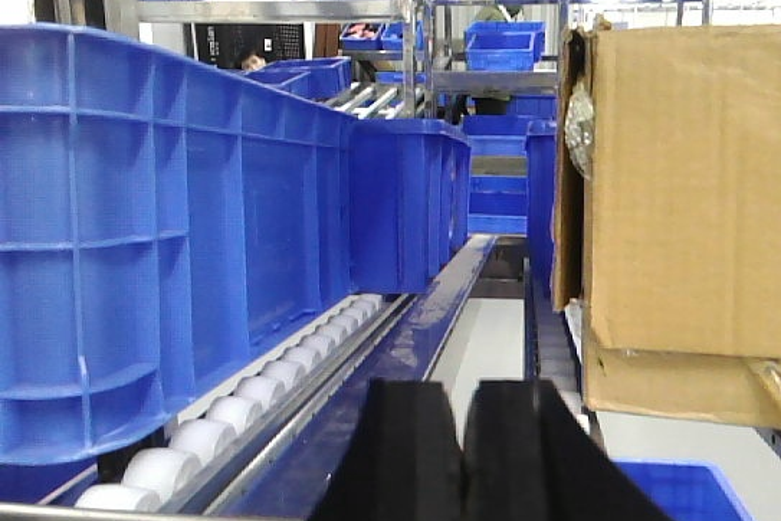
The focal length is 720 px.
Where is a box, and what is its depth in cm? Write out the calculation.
Position in the image: (745, 218)
Opposite edges: (737, 28), (737, 422)
Size in the image = 422 - 28 = 394 px
Actual size ≈ 18.8 cm
Depth = focal length · actual size / size in the image = 720 · 18.8 / 394 = 34.4 cm
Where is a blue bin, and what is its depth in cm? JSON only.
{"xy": [692, 491], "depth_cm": 109.3}
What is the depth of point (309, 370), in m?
0.47
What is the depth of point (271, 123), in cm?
44.2
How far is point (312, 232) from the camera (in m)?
0.53
